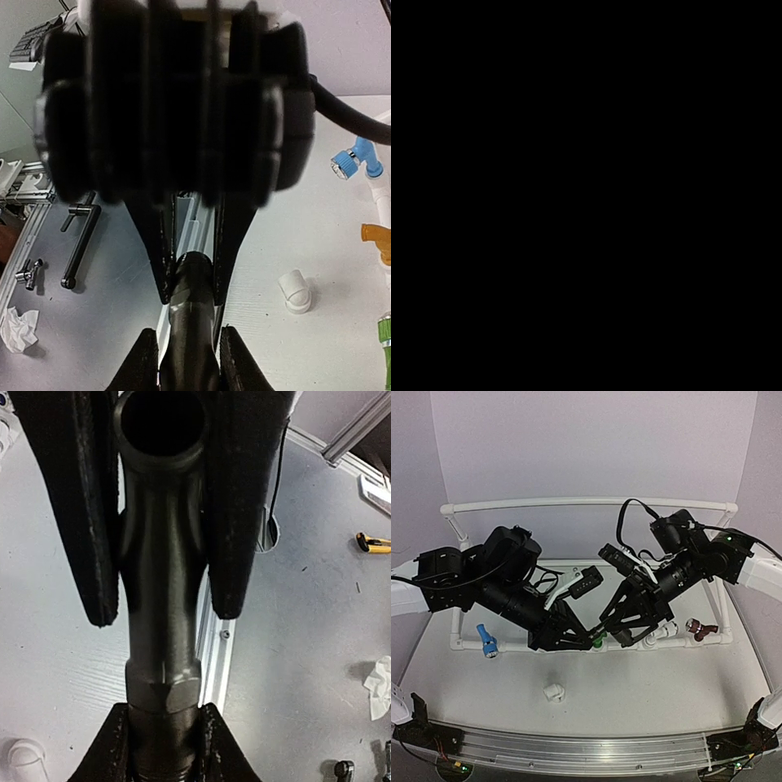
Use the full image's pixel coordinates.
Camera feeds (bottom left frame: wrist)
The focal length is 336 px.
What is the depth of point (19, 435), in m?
0.450
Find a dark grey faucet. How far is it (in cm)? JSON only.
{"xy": [162, 502], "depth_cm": 6.5}
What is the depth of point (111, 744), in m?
0.068
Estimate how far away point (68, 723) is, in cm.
31.9
